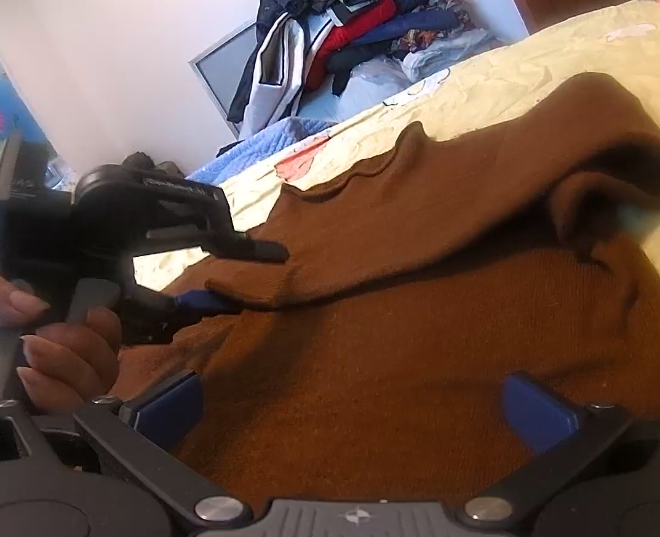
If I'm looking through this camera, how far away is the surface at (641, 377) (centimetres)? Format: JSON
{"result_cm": 11.2}
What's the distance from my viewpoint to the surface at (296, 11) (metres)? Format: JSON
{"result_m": 1.799}
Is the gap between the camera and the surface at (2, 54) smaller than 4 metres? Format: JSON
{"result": true}
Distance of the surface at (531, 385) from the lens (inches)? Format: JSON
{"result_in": 4.5}
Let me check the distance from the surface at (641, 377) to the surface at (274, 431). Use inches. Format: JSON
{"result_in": 5.8}
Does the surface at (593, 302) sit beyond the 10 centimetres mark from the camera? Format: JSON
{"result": true}
